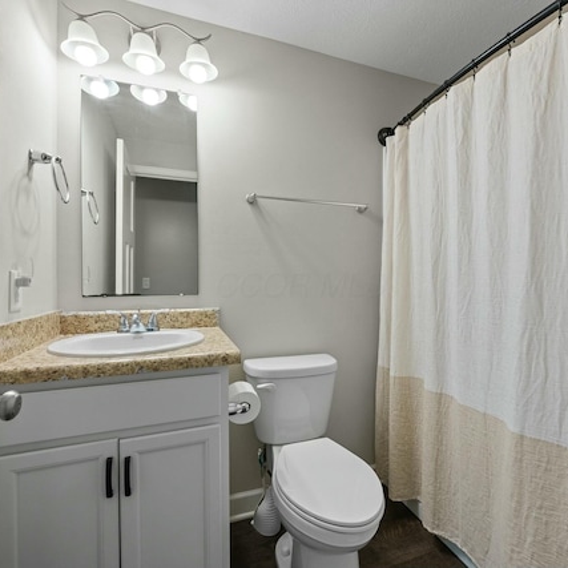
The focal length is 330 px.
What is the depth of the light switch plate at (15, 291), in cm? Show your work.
Edge pixels: (14, 269), (14, 312)
Real size: about 13.3 cm
Apparent size = 312 - 269 = 43 px
Distance = focal length * real size / apparent size = 330 * 13.3 / 43 = 102.1 cm
